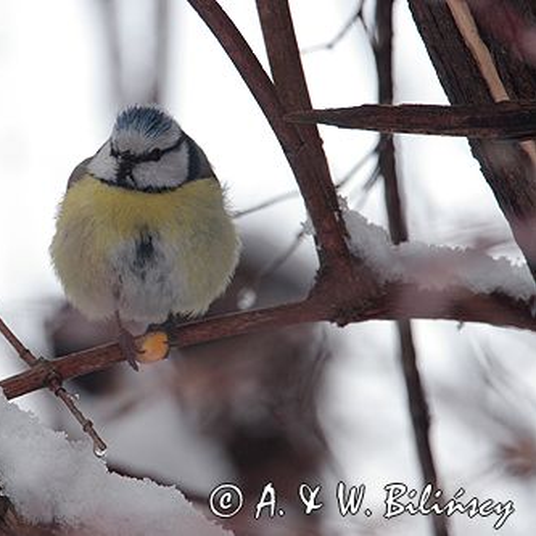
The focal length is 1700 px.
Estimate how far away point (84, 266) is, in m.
0.59
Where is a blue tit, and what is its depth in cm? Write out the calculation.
Pixel: (144, 226)
Edge pixels: (134, 367), (153, 107)
Size in pixels = √((153 - 134)² + (367 - 107)²) = 261 px
Actual size ≈ 9.2 cm
Distance from the camera = focal length · actual size / size in pixels = 1700 · 9.2 / 261 = 59.9 cm
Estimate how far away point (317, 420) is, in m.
0.55
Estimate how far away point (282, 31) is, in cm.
43.5
